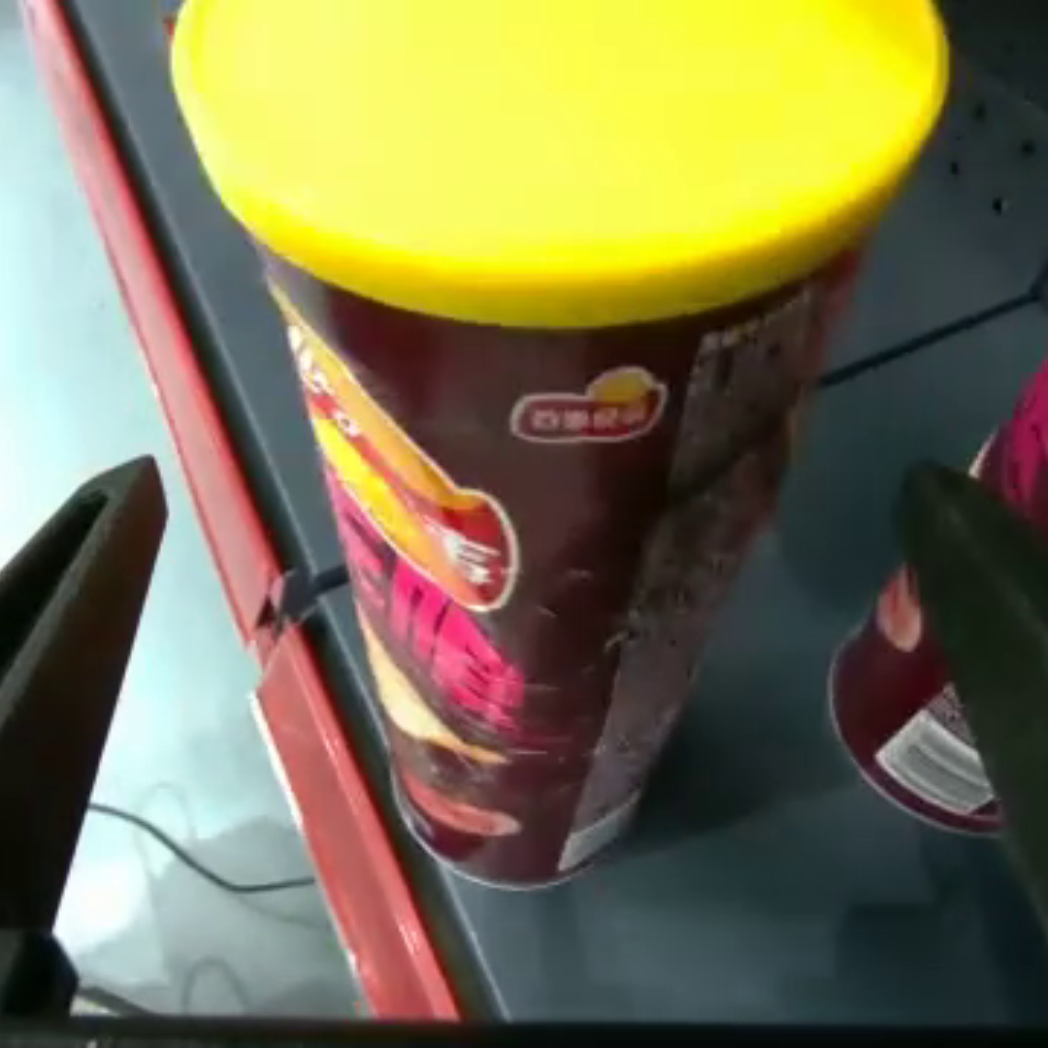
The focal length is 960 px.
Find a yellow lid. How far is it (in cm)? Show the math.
Position in the image: (516, 161)
Endpoints: (205, 163), (906, 163)
Apparent size = 906 - 205 = 701 px
Physical size ≈ 5.4 cm
Distance from the camera = focal length * physical size / apparent size = 960 * 5.4 / 701 = 7.4 cm
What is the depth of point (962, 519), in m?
0.11
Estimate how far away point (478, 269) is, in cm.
6.9
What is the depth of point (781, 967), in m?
0.23
